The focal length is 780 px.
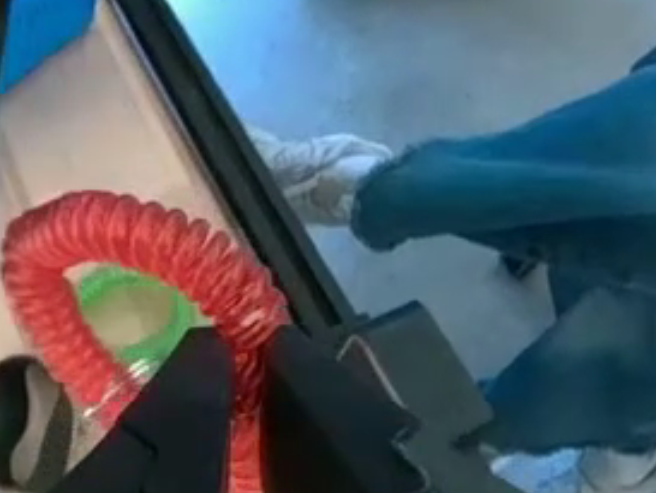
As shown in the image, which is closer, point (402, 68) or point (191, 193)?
point (191, 193)

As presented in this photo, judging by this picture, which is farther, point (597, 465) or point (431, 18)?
point (431, 18)

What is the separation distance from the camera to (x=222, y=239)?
10.9cm

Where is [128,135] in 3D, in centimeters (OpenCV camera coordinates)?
(-9.1, -5.1, 34.7)

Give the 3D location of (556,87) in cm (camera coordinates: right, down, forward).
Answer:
(38.1, -27.4, 143.9)

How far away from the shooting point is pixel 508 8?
1520 mm

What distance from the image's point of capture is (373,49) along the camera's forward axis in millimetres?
1443

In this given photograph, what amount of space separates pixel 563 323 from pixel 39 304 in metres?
0.605

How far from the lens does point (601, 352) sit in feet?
2.183

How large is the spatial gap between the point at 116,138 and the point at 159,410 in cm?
28.8

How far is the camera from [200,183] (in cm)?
33.9

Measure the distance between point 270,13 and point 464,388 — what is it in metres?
1.316

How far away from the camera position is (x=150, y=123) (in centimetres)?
35.1

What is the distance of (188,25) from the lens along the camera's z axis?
1.427m

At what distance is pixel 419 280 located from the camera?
118.1cm

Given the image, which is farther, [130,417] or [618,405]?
[618,405]

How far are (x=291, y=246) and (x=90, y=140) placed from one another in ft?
0.347
